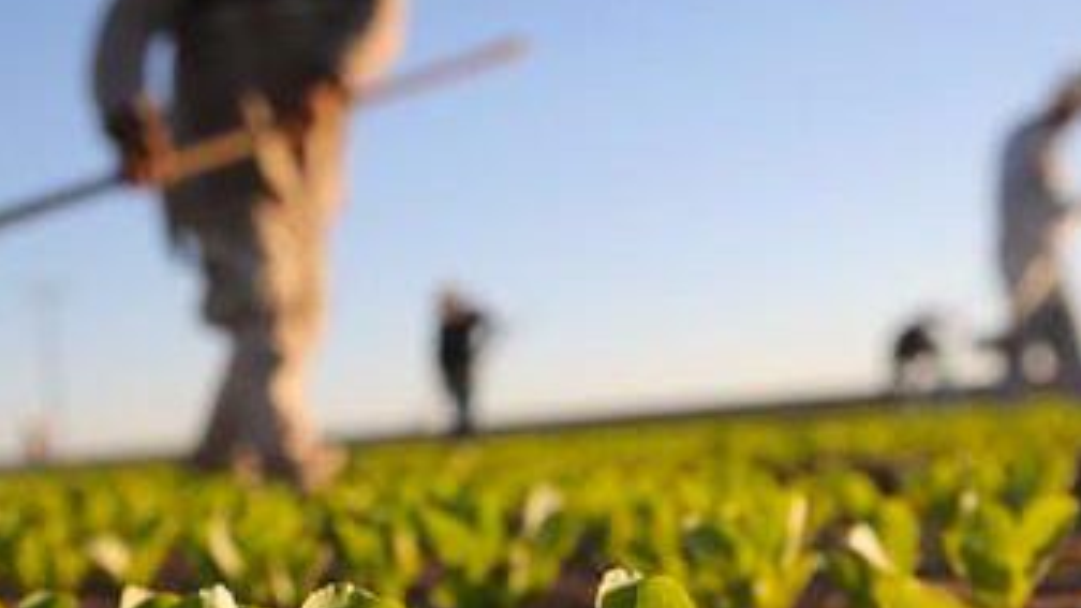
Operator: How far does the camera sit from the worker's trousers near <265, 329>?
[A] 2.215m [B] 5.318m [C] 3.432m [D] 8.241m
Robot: [C] 3.432m
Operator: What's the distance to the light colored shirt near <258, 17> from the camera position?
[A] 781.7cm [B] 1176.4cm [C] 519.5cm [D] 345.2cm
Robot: [D] 345.2cm
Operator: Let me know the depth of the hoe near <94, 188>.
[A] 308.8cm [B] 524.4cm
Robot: [A] 308.8cm
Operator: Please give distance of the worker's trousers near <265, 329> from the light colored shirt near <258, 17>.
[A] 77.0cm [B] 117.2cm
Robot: [A] 77.0cm
